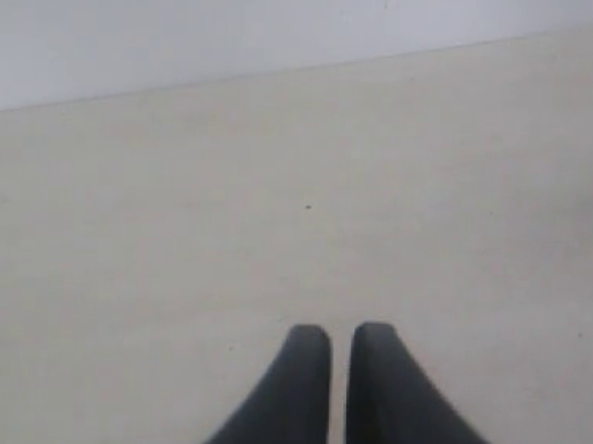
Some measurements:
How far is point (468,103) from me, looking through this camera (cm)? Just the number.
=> 57.9
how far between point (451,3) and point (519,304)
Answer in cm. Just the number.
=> 34.5
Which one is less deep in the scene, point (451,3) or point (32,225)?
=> point (32,225)
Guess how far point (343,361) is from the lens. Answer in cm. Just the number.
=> 10.5
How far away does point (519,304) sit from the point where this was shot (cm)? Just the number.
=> 38.8
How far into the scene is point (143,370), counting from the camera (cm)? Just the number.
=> 39.2
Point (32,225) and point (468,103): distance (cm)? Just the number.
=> 32.0
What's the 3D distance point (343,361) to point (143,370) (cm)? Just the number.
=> 30.4
